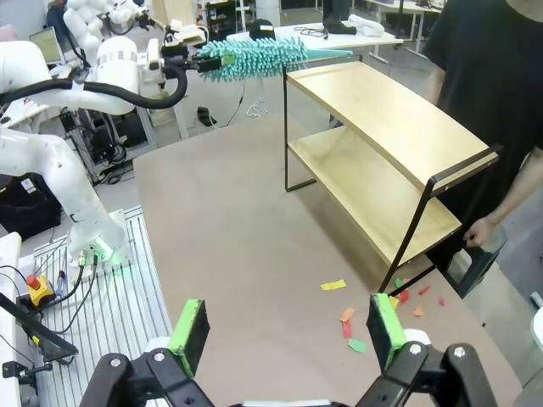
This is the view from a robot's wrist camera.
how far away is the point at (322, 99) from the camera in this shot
I'd say 51 centimeters.
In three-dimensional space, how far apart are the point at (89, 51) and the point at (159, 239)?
Straight line: 166 centimeters.
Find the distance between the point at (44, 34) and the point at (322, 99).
Close to 287 centimeters.
